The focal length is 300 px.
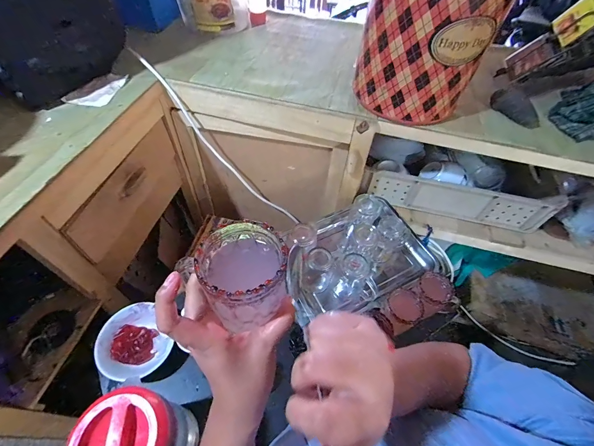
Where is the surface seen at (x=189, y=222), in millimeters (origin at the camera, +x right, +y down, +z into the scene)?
(-418, -2, 1150)

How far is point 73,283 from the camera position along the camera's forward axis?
66.8 centimetres

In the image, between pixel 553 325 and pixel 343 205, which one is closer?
pixel 343 205

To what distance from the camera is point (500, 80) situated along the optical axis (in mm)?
1012

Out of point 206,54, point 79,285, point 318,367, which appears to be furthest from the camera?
point 206,54

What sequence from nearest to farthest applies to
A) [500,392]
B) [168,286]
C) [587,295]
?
[168,286] → [500,392] → [587,295]

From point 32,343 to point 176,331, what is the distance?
0.71 metres

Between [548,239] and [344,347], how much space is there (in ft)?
3.47

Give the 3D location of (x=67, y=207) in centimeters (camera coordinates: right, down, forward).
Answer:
(-46.1, -3.0, 59.5)

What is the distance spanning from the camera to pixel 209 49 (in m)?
0.91

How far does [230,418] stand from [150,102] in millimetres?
773

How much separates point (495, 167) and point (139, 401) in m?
1.12

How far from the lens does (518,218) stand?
911 mm

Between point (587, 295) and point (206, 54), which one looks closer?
point (206, 54)

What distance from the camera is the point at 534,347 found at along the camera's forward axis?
128.5 centimetres

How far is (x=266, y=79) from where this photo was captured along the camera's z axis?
805 millimetres

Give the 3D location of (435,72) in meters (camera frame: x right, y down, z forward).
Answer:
(0.282, -0.306, 0.604)

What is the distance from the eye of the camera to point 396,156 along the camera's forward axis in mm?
1088

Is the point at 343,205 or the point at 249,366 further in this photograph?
the point at 343,205

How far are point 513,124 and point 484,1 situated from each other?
1.103ft

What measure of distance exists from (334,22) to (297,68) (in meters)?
0.35

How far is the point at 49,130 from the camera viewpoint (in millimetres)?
641

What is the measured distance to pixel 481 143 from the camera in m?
0.69
